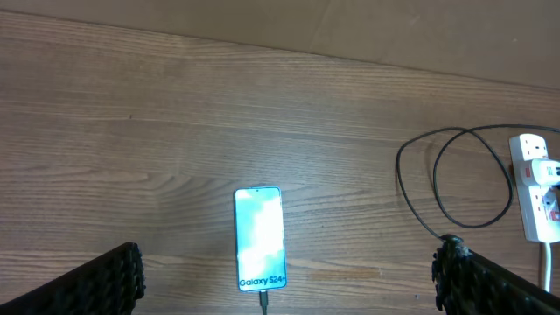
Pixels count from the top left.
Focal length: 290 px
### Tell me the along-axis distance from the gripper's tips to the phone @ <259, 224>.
293 mm

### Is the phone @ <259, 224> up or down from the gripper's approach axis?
down

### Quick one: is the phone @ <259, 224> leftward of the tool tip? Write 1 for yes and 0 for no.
1

